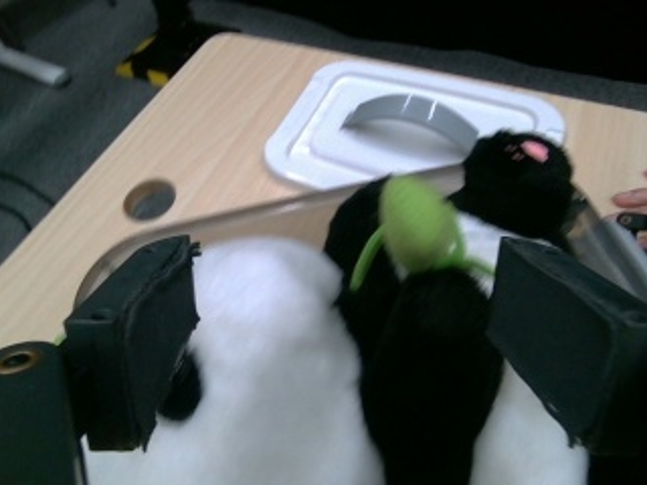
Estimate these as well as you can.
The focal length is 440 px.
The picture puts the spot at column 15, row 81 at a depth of 1.620 m.
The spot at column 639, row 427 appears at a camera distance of 0.070 m.
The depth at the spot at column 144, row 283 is 0.078 m.
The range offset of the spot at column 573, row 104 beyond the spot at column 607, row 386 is 0.348 m.
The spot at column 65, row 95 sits 1.547 m from the camera.
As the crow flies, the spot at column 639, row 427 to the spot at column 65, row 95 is 1.862 m.
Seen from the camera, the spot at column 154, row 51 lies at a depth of 1.621 m.
